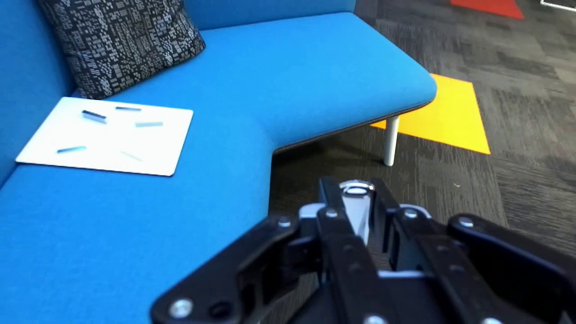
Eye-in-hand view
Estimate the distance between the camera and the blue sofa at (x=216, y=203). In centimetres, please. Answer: about 63.9 cm
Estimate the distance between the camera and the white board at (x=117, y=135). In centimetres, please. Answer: about 69.3 cm
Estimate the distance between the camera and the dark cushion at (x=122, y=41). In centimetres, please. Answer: about 75.5 cm
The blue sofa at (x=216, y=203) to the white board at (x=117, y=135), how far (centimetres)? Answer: about 26.2 cm
